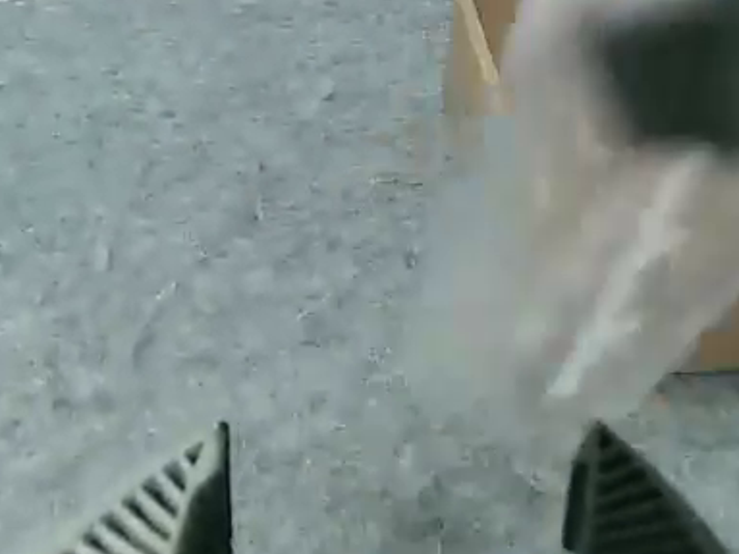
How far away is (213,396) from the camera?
0.277 m

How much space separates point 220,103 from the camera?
39.8 cm

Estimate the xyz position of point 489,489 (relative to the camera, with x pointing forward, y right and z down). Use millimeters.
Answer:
(253, 35, 62)

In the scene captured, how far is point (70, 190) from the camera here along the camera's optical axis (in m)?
0.355

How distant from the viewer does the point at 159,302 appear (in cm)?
30.9

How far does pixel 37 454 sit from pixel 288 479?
0.260ft

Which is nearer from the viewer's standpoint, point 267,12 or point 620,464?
point 620,464

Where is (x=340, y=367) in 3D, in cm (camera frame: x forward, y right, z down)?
(28.7, -1.0, 3.0)

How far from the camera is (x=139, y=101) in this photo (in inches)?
15.66

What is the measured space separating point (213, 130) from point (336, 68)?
2.86 inches

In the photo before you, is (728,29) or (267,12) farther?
(267,12)

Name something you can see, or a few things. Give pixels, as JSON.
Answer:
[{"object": "held bottle", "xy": [602, 246]}]

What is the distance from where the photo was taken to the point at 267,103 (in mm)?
400

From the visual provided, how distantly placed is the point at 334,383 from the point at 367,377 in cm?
1.1

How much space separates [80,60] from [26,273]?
14.1cm

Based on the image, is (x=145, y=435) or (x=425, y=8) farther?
(x=425, y=8)

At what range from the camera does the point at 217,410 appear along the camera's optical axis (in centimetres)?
27.3

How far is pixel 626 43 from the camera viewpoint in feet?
0.299
